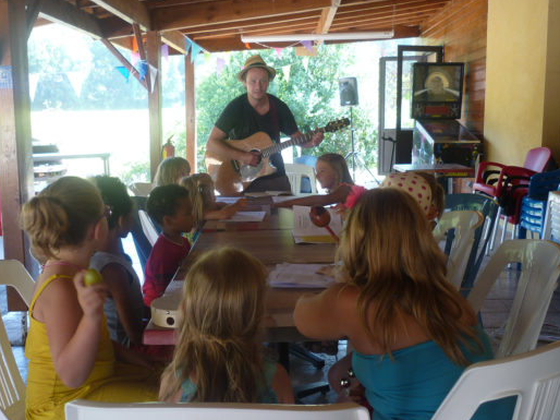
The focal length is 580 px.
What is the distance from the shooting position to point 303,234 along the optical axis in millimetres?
2493

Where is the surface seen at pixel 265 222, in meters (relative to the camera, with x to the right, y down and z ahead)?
(-0.08, 0.06, 2.94)

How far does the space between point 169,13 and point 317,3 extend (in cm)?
184

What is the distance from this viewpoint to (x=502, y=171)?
211 inches

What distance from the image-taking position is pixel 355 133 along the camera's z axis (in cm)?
1464

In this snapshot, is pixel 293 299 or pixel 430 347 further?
pixel 293 299

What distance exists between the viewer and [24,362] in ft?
10.6

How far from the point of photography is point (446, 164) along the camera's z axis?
6.69 metres

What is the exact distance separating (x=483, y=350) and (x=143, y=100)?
2212 centimetres

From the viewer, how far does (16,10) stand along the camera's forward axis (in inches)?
146

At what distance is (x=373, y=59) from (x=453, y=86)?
7949 millimetres

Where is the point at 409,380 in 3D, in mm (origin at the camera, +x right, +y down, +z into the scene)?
(280, 369, 1259)

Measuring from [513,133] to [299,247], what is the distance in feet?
16.9

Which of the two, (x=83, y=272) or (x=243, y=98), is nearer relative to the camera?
(x=83, y=272)

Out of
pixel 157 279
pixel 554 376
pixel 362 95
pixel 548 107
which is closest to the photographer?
pixel 554 376

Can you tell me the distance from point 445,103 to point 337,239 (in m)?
6.48

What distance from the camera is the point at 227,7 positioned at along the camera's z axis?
7.21 metres

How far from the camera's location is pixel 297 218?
263 centimetres

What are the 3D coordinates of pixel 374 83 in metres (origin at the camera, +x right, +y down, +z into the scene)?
(2.53, -3.40, 15.63)

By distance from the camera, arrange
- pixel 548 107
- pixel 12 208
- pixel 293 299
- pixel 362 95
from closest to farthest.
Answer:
pixel 293 299
pixel 12 208
pixel 548 107
pixel 362 95

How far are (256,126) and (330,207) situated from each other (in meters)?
1.26

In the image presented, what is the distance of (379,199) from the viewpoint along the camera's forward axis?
1351 mm

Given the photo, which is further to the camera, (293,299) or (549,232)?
(549,232)
